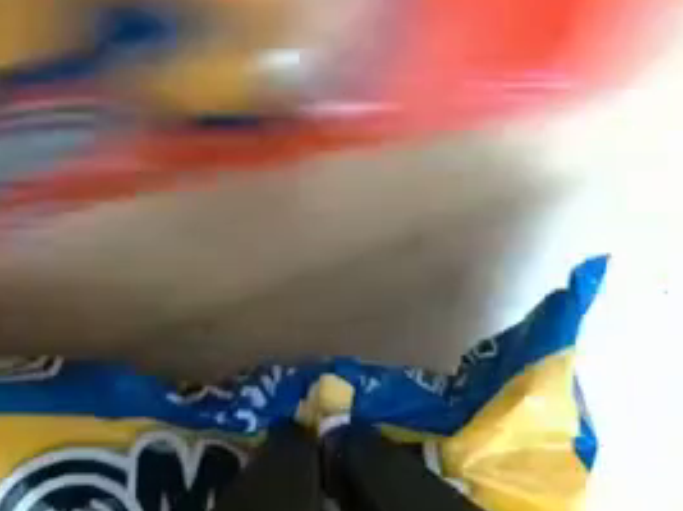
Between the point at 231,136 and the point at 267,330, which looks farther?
the point at 267,330

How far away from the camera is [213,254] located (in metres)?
0.12

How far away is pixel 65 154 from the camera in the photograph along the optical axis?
105 millimetres

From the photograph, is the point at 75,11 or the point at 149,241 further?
the point at 149,241

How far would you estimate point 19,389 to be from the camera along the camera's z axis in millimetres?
105

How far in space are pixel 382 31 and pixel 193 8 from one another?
2.4 cm

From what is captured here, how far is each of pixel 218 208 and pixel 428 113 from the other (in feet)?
0.10

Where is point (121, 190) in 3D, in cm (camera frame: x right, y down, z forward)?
(-3.0, -0.9, 11.0)

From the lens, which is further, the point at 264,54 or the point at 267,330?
the point at 267,330

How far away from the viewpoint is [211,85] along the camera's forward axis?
0.341 feet

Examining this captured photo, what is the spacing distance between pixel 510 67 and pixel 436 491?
5.9 centimetres

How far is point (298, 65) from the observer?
0.10 meters

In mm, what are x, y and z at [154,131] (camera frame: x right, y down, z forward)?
(-24, -16, 106)

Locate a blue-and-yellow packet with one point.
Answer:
(205,481)

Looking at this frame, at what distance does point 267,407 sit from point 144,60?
4.7 cm

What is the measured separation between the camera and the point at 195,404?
0.357ft

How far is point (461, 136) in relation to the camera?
0.12 meters

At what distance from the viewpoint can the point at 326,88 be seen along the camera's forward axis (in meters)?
0.11
